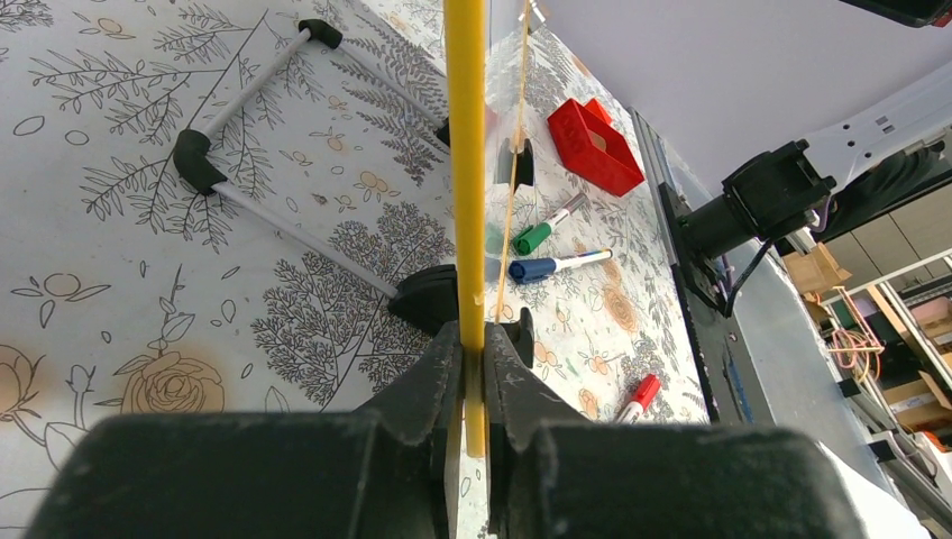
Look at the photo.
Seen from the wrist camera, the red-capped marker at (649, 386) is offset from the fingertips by 11.5 centimeters to the right.
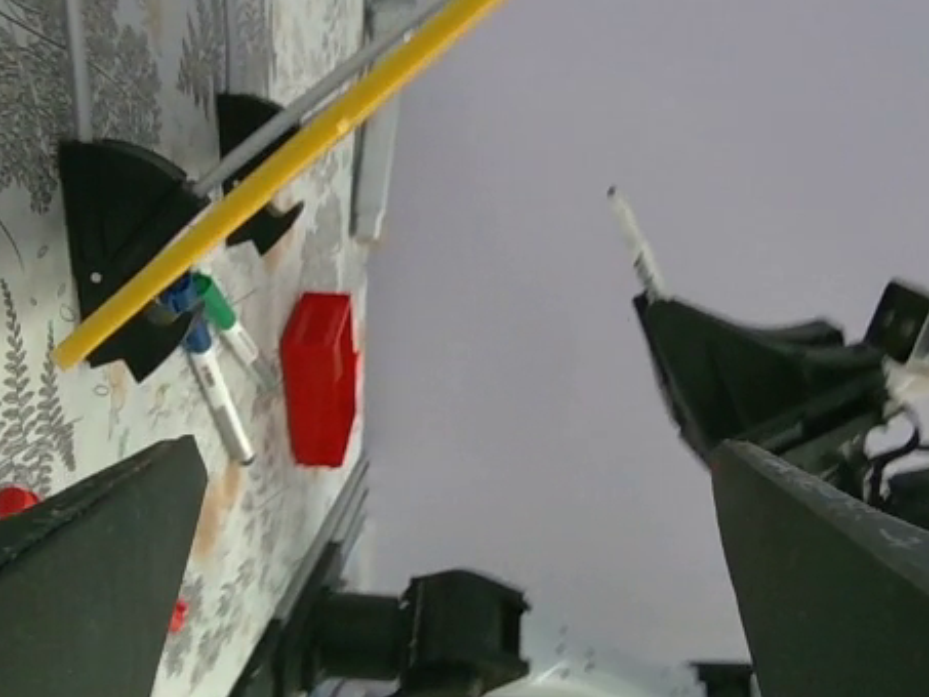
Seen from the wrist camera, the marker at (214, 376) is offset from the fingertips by 10.6 centimeters to the left.
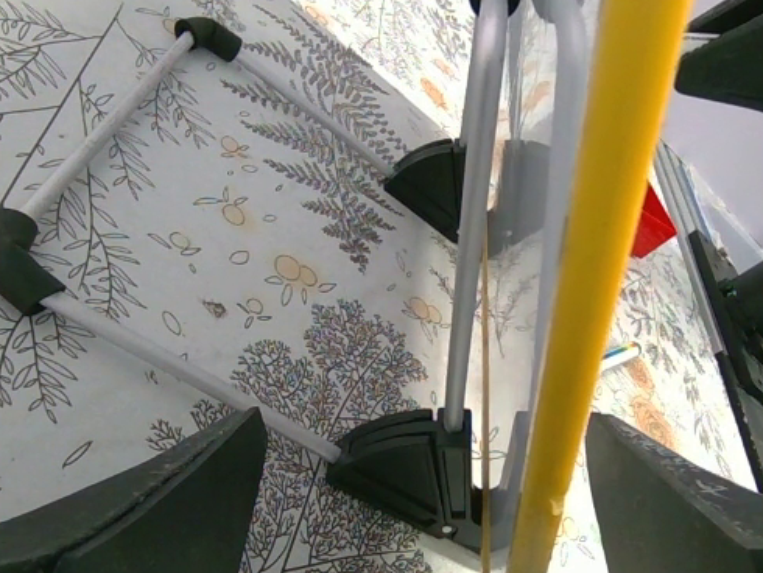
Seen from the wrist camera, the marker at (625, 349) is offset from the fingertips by 11.4 centimeters to the right.
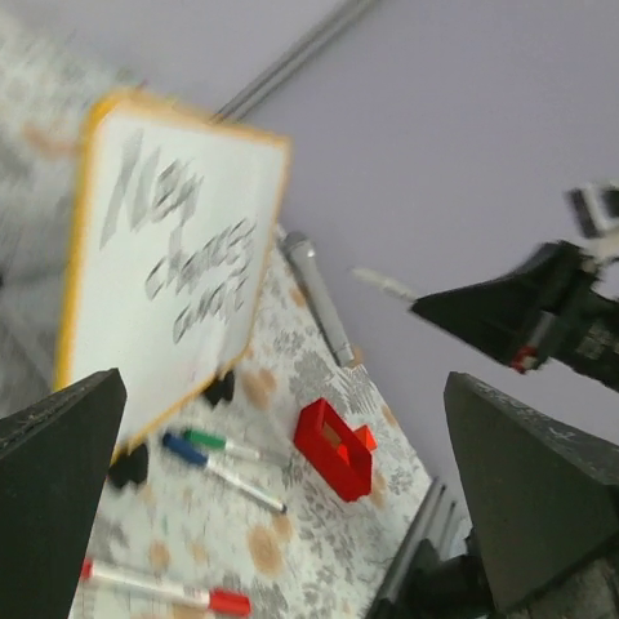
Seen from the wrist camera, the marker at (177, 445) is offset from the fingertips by 8.2 centimeters to the left.
